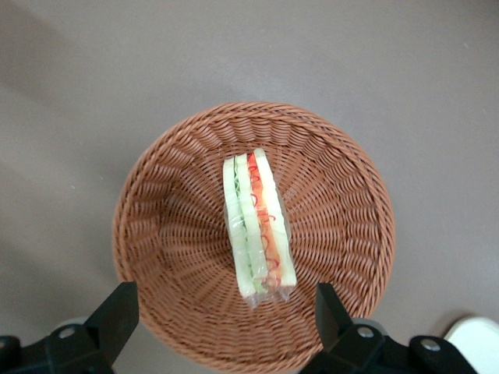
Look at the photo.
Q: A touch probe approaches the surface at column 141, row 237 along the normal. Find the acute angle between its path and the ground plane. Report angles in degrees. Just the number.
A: 32
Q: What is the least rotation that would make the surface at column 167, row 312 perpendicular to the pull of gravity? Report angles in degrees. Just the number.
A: 54
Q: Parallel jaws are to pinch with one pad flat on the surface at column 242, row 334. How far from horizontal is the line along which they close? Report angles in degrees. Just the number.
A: 40
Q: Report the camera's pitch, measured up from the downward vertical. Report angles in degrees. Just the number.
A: 6
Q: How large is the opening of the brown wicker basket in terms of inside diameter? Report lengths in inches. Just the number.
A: 10.5
